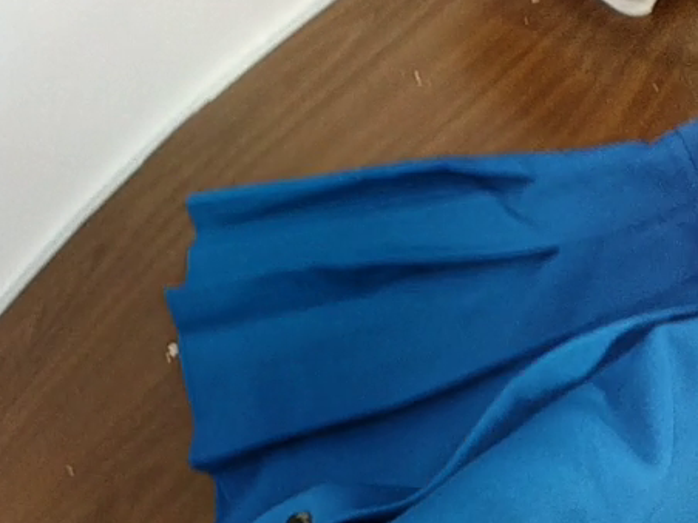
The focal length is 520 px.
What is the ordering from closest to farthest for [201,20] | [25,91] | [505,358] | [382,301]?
[505,358], [382,301], [25,91], [201,20]

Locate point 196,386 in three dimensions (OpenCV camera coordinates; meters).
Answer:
(-0.095, 0.079, 0.311)

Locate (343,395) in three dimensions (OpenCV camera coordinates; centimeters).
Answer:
(-0.3, 7.6, 28.6)

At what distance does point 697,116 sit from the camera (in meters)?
0.31

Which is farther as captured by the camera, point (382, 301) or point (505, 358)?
point (382, 301)

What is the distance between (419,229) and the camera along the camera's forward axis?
321 millimetres

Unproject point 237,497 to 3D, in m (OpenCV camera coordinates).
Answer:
(-0.065, 0.140, 0.282)

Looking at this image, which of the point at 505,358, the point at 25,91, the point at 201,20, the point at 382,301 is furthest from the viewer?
the point at 201,20

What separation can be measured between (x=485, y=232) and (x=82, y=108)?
33.9cm

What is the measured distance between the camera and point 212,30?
426mm

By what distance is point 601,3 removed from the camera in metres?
0.37

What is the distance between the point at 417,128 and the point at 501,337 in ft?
0.55

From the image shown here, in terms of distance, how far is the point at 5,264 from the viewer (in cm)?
42.1

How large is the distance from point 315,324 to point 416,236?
0.268 ft

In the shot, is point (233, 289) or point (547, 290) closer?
point (547, 290)

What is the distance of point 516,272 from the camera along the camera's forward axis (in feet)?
0.97

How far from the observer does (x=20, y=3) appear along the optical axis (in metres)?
0.30

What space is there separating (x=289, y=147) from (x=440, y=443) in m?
0.25

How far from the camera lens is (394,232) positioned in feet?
1.06

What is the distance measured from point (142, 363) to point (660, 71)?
445 millimetres

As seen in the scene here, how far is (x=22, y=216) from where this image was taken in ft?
1.33

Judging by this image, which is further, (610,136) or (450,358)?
(610,136)

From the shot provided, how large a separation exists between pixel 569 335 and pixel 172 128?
1.213 feet
